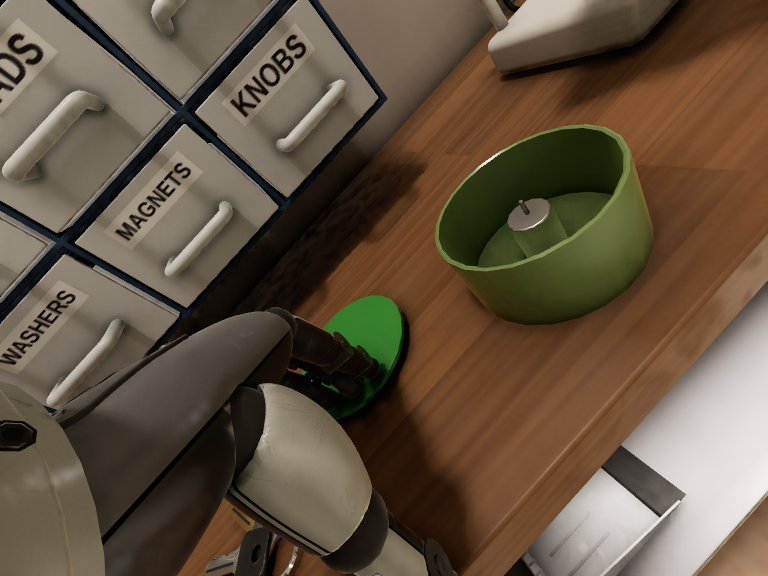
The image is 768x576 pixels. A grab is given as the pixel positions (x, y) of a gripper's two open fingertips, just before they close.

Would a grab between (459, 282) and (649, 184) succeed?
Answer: Yes

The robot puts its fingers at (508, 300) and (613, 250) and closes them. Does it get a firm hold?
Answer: No

